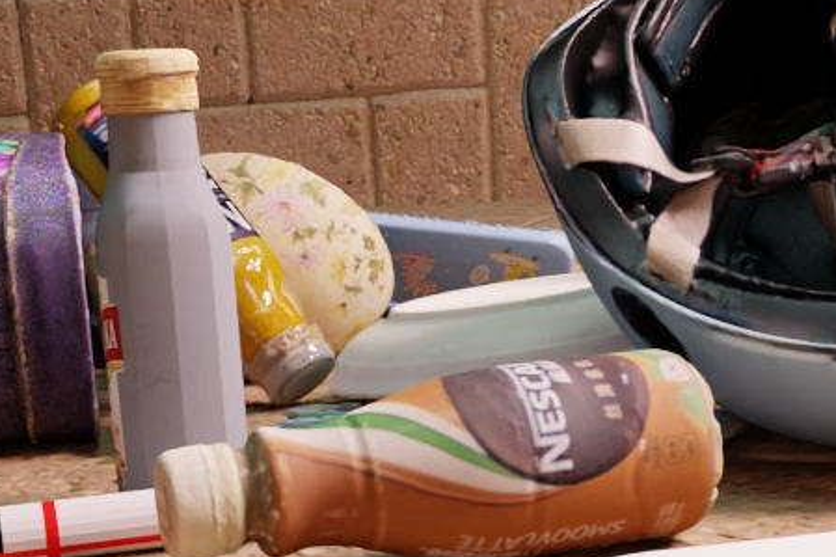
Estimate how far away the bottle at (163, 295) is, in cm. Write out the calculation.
Edges: (102, 53), (152, 485)
Real size parallel to the image plane: about 15.3 cm
Size in the image = sqrt((152 - 102)^2 + (485 - 53)^2) = 435 px
Focal length: about 1710 px
Distance from the camera = focal length * real size / size in the image = 1710 * 15.3 / 435 = 60.1 cm
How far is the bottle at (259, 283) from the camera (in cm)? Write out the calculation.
Edges: (72, 90), (319, 385)
Real size parallel to the image plane: about 19.0 cm
Size in the image = sqrt((319 - 72)^2 + (385 - 90)^2) = 385 px
Distance from the camera = focal length * real size / size in the image = 1710 * 19.0 / 385 = 84.4 cm
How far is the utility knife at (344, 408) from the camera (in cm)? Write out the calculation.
Edges: (286, 411), (746, 426)
Real size parallel to the image plane: about 18.8 cm
Size in the image = sqrt((746 - 286)^2 + (426 - 411)^2) = 460 px
Distance from the camera = focal length * real size / size in the image = 1710 * 18.8 / 460 = 69.9 cm
